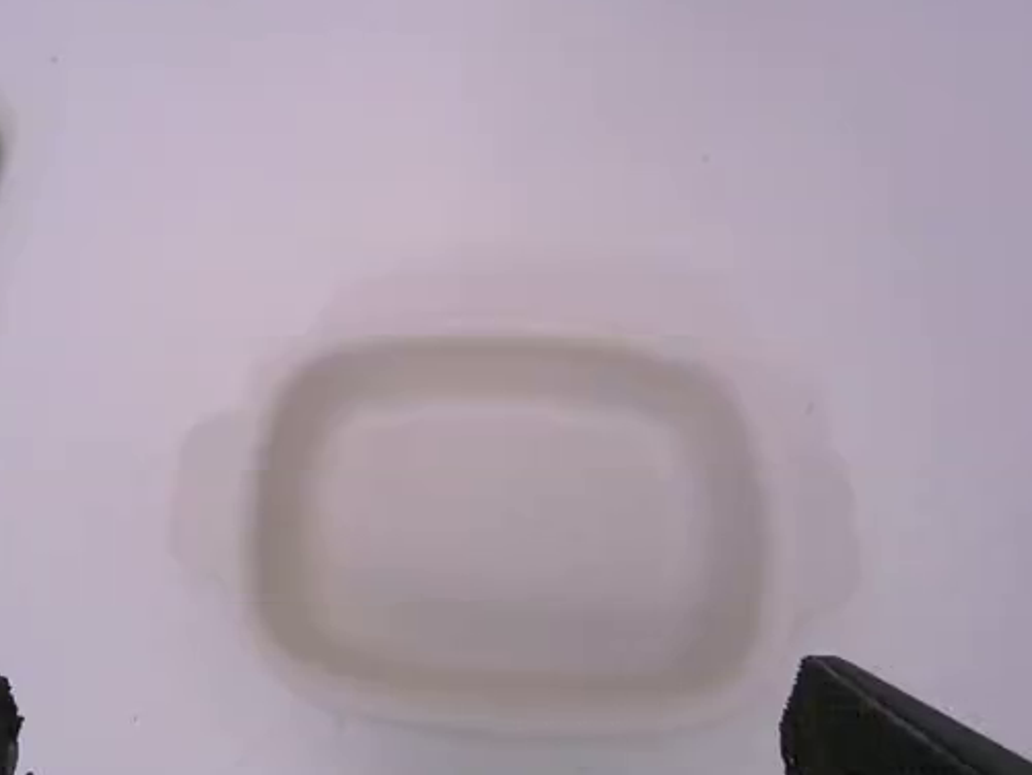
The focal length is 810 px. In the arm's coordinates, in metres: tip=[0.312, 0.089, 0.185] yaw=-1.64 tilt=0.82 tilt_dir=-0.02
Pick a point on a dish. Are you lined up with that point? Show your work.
Dish: pixel (522, 530)
Where the gripper would land if lowered vertically: (435, 717)
Gap right in the picture: about 0.035 m
Gap up in the picture: about 0.071 m
Picture right, in the arm's axes = (cos(yaw), sin(yaw)) = (cos(-1.64), sin(-1.64)) = (-0.069, -0.998)
Picture up, in the arm's axes = (-sin(yaw), cos(yaw)) = (0.998, -0.069)
Move = gap right * picture right + gap up * picture up = 0.035 * (-0.069, -0.998) + 0.071 * (0.998, -0.069) = (0.068, -0.040) m
Target = tip + move = (0.312, 0.089) + (0.068, -0.040) = (0.380, 0.049) m
Distance to move = sqrt(0.068^2 + (-0.040)^2) = 0.079 m
Lined up (within 0.02 m)? 0.079 >= 0.02, so no
